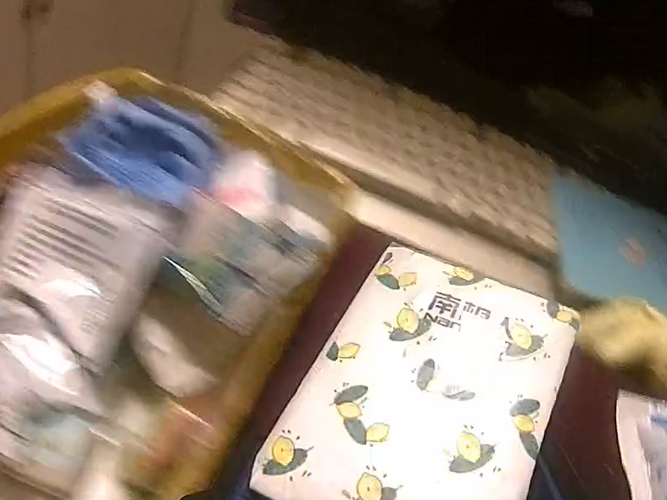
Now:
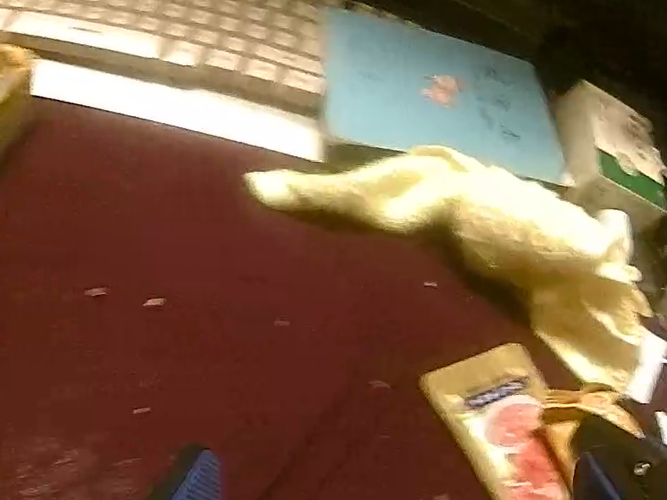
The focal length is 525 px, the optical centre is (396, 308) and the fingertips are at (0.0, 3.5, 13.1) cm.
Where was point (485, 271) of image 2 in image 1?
[666, 398]
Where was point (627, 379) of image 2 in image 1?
out of view
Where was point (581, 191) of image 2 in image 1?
out of view
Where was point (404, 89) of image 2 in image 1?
[609, 250]
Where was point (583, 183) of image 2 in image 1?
out of view
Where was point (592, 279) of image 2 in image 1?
out of view
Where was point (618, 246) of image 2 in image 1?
out of view
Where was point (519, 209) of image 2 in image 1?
out of view
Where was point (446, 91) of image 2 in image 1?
[635, 253]
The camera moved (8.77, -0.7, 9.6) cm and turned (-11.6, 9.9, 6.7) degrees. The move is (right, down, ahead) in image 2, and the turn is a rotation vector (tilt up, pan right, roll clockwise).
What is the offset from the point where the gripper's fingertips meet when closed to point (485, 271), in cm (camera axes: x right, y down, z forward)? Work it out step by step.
In image 1: (666, 398)
Lens distortion: too large to triangulate
Depth by eye ≈ 27.1 cm
Right of the camera = (x - centre x) · depth / focal length = (485 - 396) · 27.1 / 525 = 4.6 cm
Down from the camera = (y - centre y) · depth / focal length = (271 - 308) · 27.1 / 525 = -1.9 cm
From the fingertips = (right, down, depth) - fingertips = (4.6, -1.9, 27.1) - (0.0, 3.5, 13.1) = (4.6, -5.4, 14.0) cm
Between the fingers? no
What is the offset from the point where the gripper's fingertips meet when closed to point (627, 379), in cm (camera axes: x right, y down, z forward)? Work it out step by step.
In image 1: out of view, so can't triangulate
Depth by eye ≈ 26.8 cm
Right of the camera ≈ 12.8 cm
Down from the camera ≈ 3.9 cm
From the fingertips = (right, down, depth) - fingertips = (12.8, 3.9, 26.8) - (0.0, 3.5, 13.1) = (12.8, 0.4, 13.7) cm
Between the fingers? no
